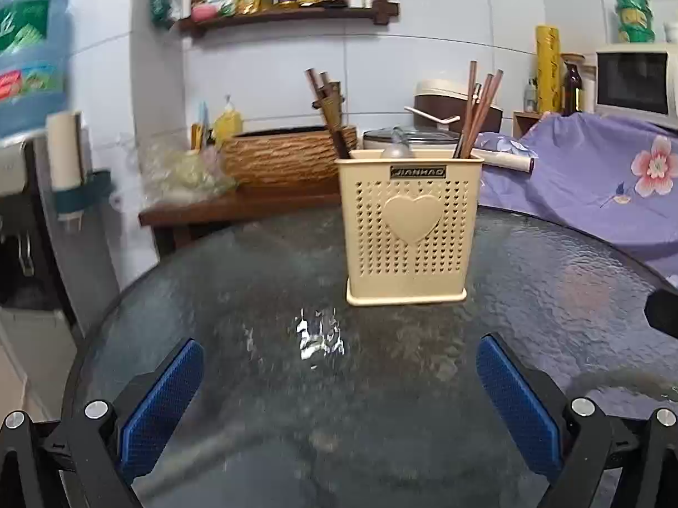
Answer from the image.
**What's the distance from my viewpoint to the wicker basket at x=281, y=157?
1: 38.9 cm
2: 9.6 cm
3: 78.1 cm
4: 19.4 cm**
3

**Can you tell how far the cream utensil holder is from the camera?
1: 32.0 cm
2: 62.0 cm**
1

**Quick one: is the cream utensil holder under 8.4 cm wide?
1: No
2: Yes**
1

